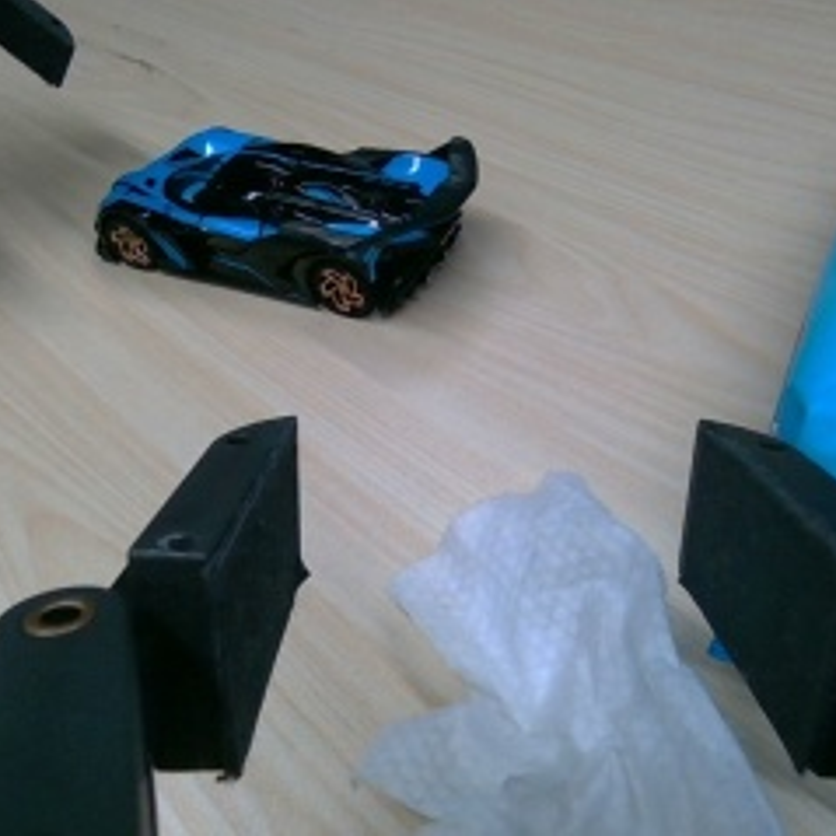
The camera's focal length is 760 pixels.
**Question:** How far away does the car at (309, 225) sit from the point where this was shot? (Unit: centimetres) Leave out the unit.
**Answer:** 24.7

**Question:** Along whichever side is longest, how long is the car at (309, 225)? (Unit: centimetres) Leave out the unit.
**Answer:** 13.0

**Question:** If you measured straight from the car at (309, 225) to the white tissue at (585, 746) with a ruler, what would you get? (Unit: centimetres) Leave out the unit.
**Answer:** 17.8

